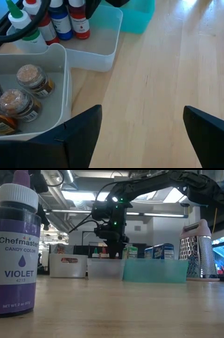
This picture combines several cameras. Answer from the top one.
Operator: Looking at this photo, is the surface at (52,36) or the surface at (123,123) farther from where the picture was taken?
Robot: the surface at (52,36)
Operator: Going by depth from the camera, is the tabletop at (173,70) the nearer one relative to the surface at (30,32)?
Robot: no
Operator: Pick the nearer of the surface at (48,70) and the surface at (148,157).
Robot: the surface at (148,157)
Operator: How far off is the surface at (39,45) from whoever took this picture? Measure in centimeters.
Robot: around 29 cm
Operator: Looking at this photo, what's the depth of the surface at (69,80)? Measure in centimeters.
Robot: around 26 cm
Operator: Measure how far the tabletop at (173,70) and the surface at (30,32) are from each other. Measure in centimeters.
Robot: around 28 cm
